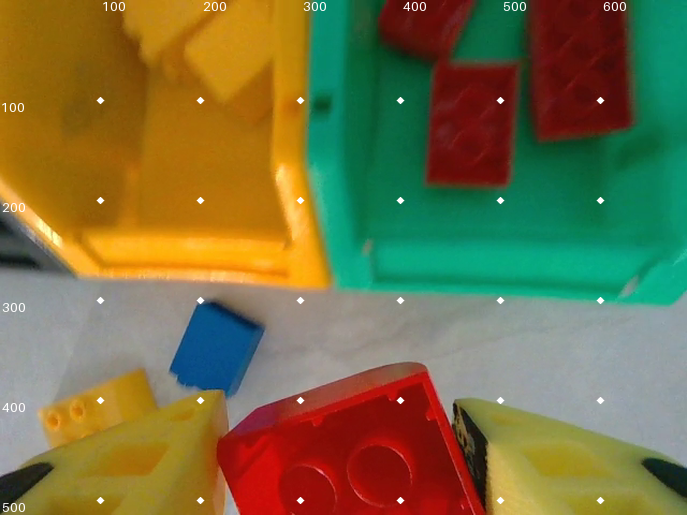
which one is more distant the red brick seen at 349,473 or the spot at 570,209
My answer is the spot at 570,209.
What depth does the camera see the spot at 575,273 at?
14.4 centimeters, roughly.
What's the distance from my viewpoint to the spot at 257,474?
I'd estimate 7.5 centimeters.
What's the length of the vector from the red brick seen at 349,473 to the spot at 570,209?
Close to 15.2 centimeters.
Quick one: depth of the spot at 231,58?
Close to 17.4 centimeters.
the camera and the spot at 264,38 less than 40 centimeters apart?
yes
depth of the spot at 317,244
The camera is 14.9 centimeters from the spot at 317,244.
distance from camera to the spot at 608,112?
Around 15.5 centimeters.
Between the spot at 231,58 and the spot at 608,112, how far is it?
I'd say 14.8 centimeters.
